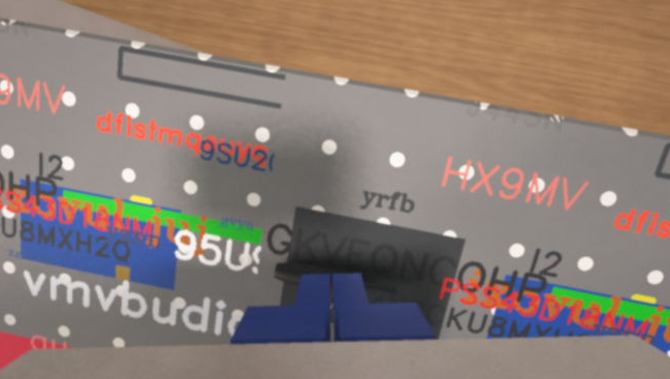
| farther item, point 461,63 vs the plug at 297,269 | Point 461,63. |
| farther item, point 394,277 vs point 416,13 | Point 416,13. |
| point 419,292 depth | 169 millimeters. |
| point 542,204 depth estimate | 157 millimeters. |
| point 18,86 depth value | 160 millimeters. |
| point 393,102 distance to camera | 152 millimeters. |
